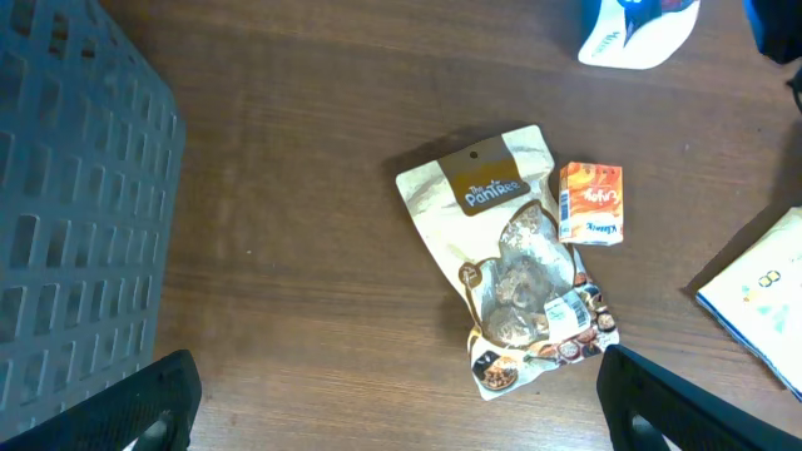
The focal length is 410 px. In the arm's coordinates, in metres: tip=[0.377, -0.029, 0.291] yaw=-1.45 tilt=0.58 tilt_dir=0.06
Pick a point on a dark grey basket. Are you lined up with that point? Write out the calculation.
Dark grey basket: at (93, 130)
Going straight down, the gripper lands at: (388, 300)
Error right in the image: about -0.189 m
Error up in the image: about 0.112 m
Image right, in the arm's axes = (cos(yaw), sin(yaw)) = (cos(-1.45), sin(-1.45)) = (0.121, -0.993)
Image up, in the arm's axes = (-sin(yaw), cos(yaw)) = (0.993, 0.121)
Move = error right * image right + error up * image up = -0.189 * (0.121, -0.993) + 0.112 * (0.993, 0.121) = (0.088, 0.201) m
Goal = tip + move = (0.377, -0.029) + (0.088, 0.201) = (0.465, 0.172) m
Distance to move = sqrt(0.088^2 + 0.201^2) = 0.219 m
Lined up (within 0.02 m)? 0.219 >= 0.02, so no
